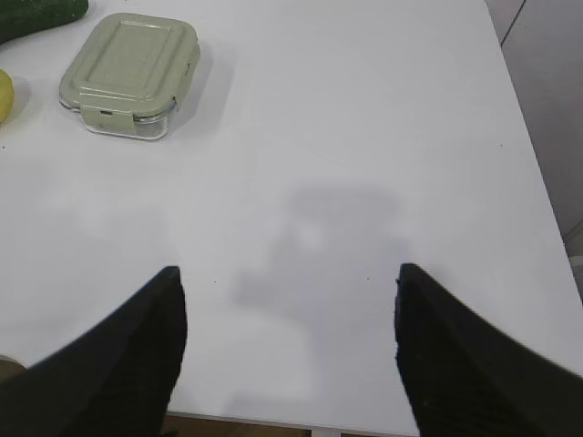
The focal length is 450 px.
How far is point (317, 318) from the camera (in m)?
0.352
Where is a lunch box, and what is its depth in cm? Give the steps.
Location: (130, 74)
Edge pixels: (82, 46), (183, 101)
Size in pixels = √((183 − 82)² + (101 − 46)²) = 115 px
Physical size ≈ 10.7 cm
Distance from the camera = focal length × physical size ÷ size in pixels = 450 × 10.7 ÷ 115 = 41.9 cm
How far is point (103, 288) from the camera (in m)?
0.350
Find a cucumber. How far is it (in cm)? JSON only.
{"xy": [41, 16], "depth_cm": 50.8}
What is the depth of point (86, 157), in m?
0.420
